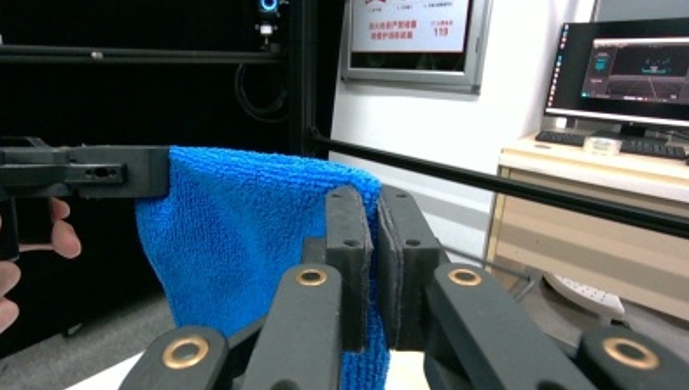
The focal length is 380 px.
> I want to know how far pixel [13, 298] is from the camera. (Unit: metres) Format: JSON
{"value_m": 1.194}
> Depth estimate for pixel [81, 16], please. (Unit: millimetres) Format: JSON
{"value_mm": 1025}
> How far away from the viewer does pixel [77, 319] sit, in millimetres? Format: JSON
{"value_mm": 1368}
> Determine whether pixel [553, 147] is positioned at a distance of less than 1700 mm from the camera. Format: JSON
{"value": true}
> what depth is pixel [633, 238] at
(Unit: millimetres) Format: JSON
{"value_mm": 1174}
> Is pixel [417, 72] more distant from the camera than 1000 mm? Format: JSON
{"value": true}
